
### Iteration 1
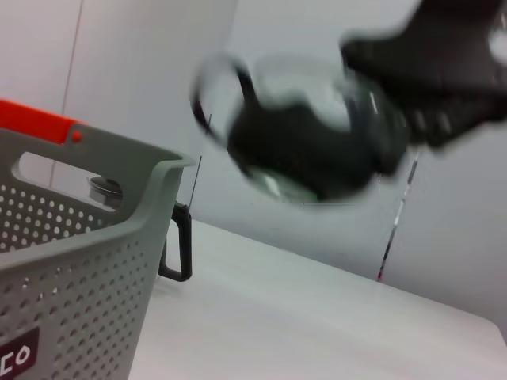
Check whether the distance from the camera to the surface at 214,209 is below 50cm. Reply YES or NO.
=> NO
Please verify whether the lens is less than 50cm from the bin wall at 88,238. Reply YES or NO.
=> YES
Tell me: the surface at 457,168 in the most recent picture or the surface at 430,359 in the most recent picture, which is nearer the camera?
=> The surface at 430,359 in the most recent picture
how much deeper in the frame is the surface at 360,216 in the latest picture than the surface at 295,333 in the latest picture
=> 33.4cm

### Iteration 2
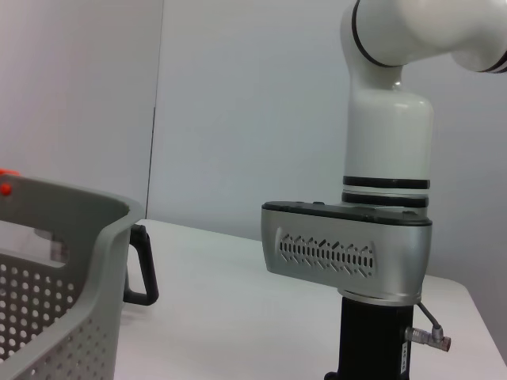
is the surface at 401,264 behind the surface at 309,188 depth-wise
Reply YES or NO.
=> NO
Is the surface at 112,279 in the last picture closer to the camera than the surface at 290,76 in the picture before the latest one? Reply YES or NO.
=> YES
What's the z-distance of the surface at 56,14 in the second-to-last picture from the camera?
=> 52.3cm
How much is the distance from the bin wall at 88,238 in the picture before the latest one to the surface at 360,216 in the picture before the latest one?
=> 71.5cm
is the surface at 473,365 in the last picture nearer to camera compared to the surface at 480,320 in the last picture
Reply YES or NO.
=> YES
